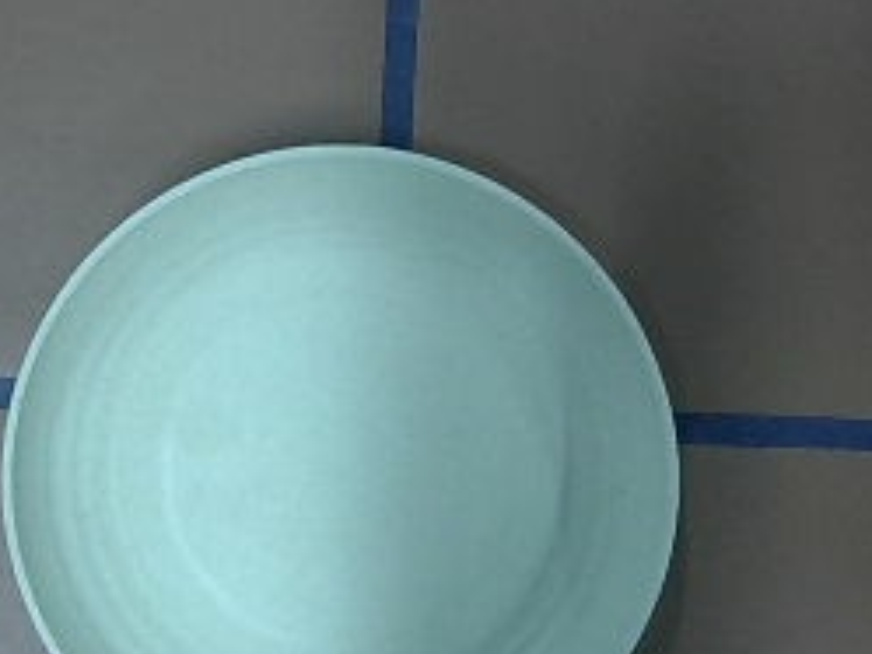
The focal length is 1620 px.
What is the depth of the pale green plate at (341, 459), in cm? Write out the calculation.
True size ≈ 20.0 cm
Opposite edges: (5, 480), (677, 480)
Apparent size = 677 − 5 = 672 px
Depth = focal length × true size ÷ apparent size = 1620 × 20.0 ÷ 672 = 48.2 cm
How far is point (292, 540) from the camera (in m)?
0.504
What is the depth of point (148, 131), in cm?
50.2
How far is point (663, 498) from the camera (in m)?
0.482
